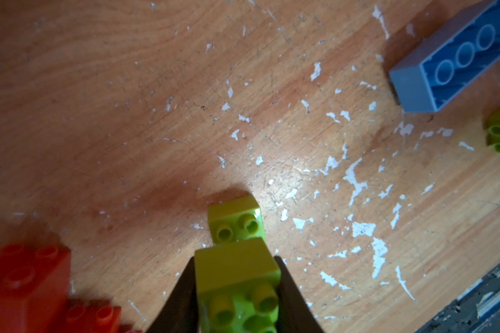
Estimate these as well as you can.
What lateral correction lines the TCP up with the lime brick seen at (241, 297) in cm? -> 0.2 centimetres to the right
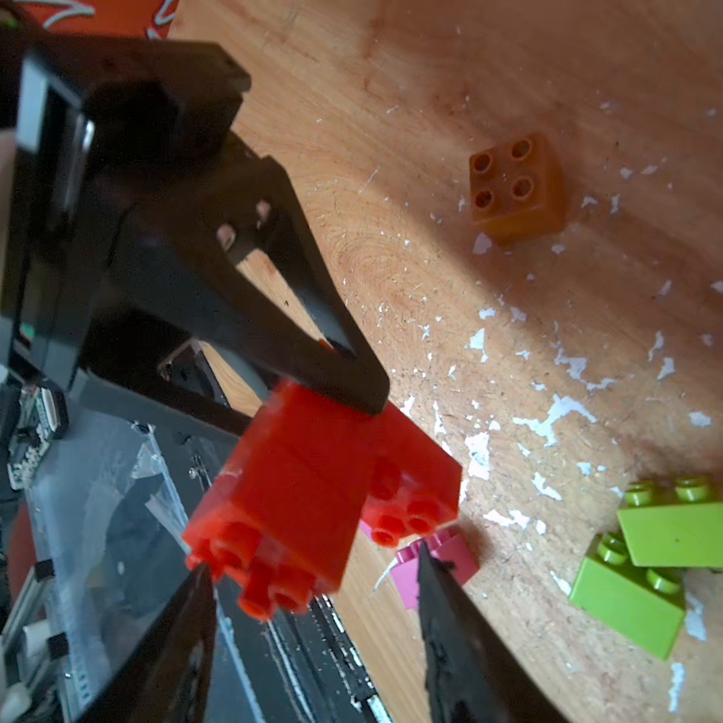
What lateral correction lines the TCP up with the red lego brick seen at (516, 174) in cm? -> 8.6 centimetres to the right
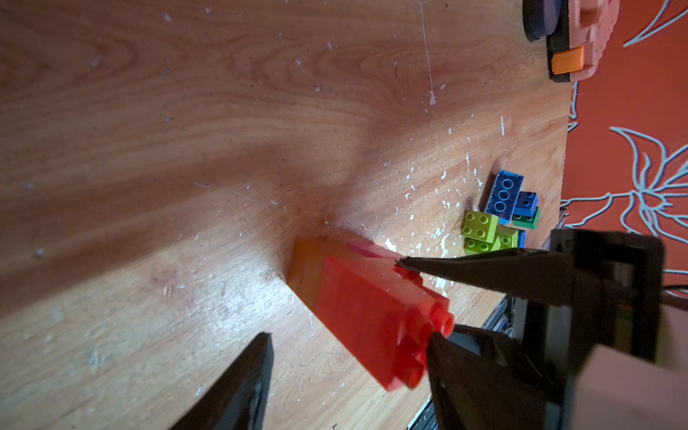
What lateral correction lines the TCP up with the dark blue brick seen at (510, 181) in cm? -> 21.8 centimetres to the right
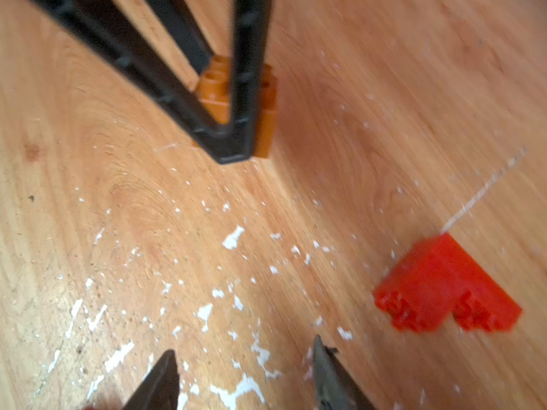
What lateral correction lines the TCP up with the glossy red lego seen at (436, 284) in cm? -> 12.3 centimetres to the right
